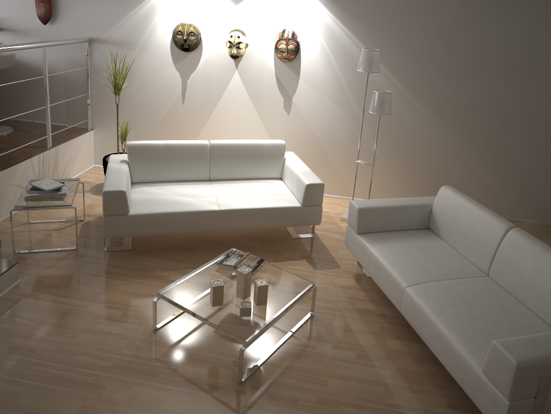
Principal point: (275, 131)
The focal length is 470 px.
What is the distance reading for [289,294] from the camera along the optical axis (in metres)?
2.96

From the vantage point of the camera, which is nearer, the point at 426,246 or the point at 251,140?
the point at 426,246

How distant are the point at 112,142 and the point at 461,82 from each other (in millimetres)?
3881

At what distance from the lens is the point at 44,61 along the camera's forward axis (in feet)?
14.8

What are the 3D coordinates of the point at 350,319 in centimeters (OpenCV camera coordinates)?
(50, 126, 315)

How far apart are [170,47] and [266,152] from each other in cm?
166

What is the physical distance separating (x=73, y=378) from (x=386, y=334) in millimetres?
1858

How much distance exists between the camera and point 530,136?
15.4ft

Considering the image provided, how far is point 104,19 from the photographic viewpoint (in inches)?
203

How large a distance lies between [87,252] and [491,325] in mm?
2911

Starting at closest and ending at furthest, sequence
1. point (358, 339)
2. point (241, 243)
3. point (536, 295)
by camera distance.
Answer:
1. point (536, 295)
2. point (358, 339)
3. point (241, 243)

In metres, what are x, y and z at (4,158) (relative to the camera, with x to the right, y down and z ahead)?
(-2.50, 0.25, 4.35)

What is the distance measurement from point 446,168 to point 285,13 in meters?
2.32

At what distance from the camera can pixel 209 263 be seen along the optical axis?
10.6 ft

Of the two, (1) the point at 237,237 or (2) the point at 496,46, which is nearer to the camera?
(1) the point at 237,237

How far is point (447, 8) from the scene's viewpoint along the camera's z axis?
4542 mm

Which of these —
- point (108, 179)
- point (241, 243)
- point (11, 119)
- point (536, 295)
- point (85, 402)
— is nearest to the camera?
point (85, 402)

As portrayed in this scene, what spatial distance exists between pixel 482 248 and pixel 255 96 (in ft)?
9.07

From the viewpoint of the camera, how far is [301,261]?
3.83 metres

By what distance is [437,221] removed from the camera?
3.57 m

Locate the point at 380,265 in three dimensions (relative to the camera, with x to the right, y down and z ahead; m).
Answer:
(0.71, 0.90, 3.18)

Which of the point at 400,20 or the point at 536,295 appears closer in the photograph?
the point at 536,295

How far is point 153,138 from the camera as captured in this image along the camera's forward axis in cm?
540
